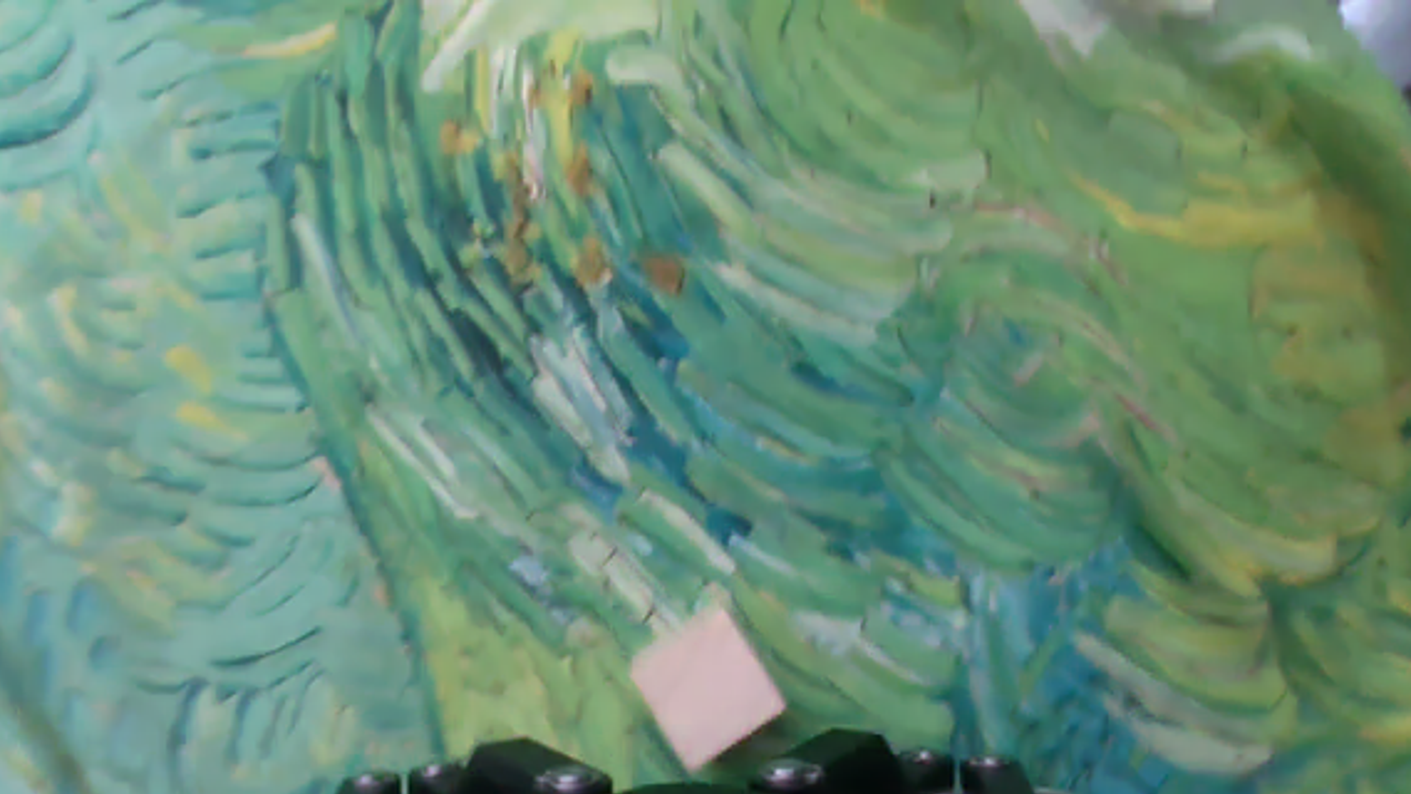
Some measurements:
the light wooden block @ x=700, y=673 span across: 3.0 centimetres
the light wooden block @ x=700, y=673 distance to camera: 28.8 centimetres
